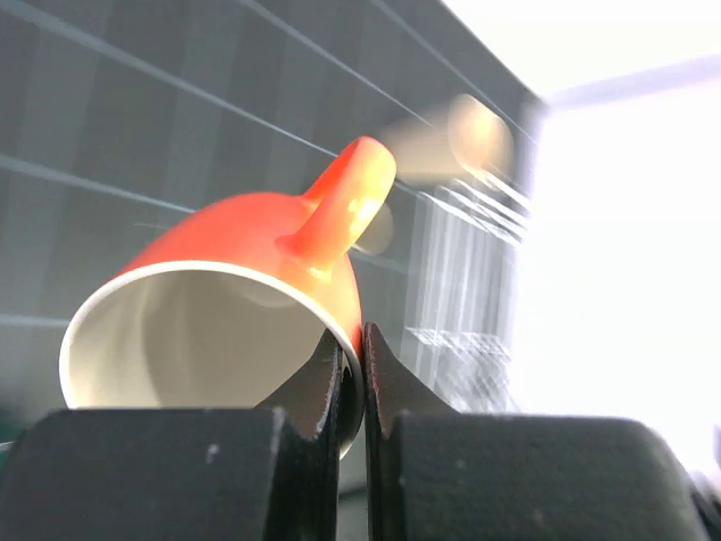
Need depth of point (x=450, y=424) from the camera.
3.4 cm

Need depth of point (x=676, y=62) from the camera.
77.0 cm

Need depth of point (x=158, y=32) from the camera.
38.3 cm

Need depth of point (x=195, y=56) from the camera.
40.6 cm

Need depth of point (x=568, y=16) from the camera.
69.7 cm

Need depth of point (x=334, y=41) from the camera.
52.3 cm

